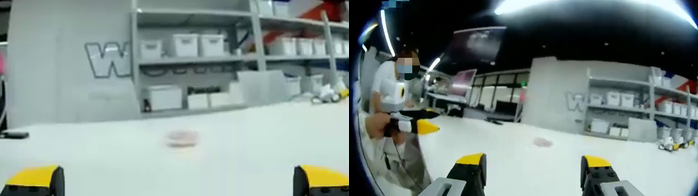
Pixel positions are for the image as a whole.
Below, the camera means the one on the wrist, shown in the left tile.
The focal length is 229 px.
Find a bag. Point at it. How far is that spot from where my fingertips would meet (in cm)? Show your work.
Where the fingertips would meet: pixel (173, 157), depth ≈ 12.4 cm
Bag: pixel (183, 137), depth ≈ 57.0 cm
Forward = object depth - fingertip depth = 57.0 - 12.4 = 44.6 cm
Right of the fingertips ≈ 1.7 cm
Down from the fingertips ≈ 12.3 cm
Total distance = √(forward² + right² + down²) = √(44.6² + 1.7² + 12.3²) = 46.3 cm
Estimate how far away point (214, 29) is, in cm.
331.0
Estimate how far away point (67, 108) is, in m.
2.486
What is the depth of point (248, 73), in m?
1.564
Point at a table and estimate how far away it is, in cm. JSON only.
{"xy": [154, 166], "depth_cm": 35.6}
